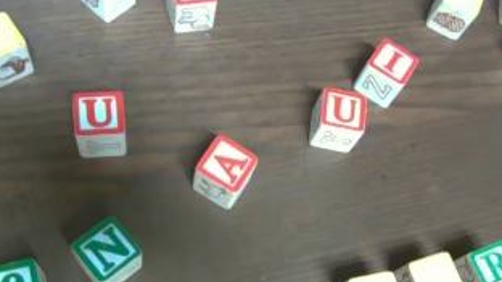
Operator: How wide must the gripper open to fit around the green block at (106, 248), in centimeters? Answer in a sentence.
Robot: A grasp on the green block at (106, 248) requires a jaw opening of about 3.0 centimeters.
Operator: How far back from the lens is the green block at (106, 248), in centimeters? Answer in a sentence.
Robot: The estimated depth of the green block at (106, 248) from the camera is 28.9 centimeters.
